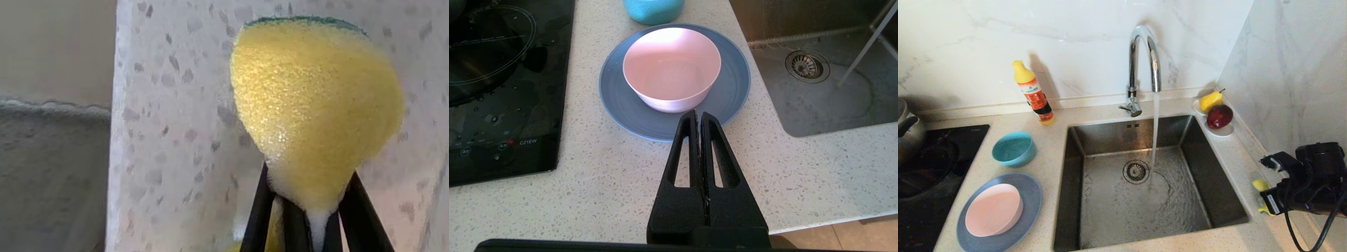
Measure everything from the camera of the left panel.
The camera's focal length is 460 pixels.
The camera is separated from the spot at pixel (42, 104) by 32.8 cm.
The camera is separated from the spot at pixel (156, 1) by 12.2 cm.
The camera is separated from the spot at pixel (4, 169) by 24.0 cm.
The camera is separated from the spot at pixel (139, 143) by 13.0 cm.
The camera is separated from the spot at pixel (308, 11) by 12.4 cm.
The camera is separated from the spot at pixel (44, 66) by 32.4 cm.
